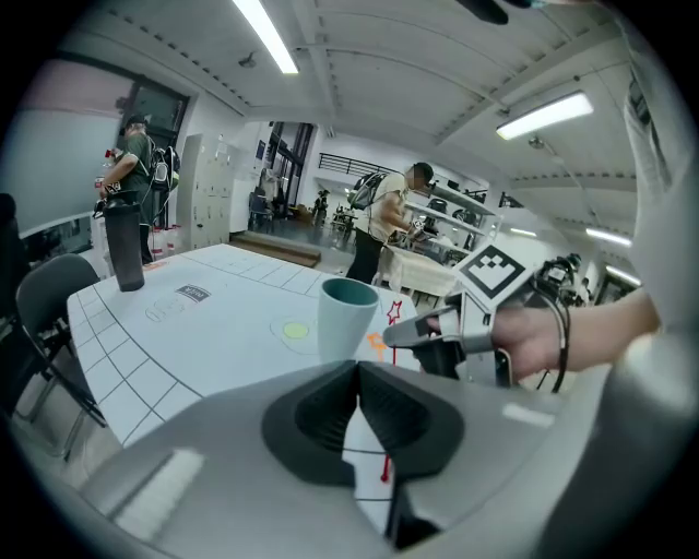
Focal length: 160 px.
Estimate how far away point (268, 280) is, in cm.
42.9
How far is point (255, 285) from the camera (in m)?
0.387
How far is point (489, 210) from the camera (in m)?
2.155
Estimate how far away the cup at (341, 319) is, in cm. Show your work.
Actual size ≈ 6.8 cm
Edge pixels: (318, 319), (371, 319)
Size in the image = 371 - 318 = 53 px
Depth = focal length * actual size / size in the image = 160 * 6.8 / 53 = 20.5 cm
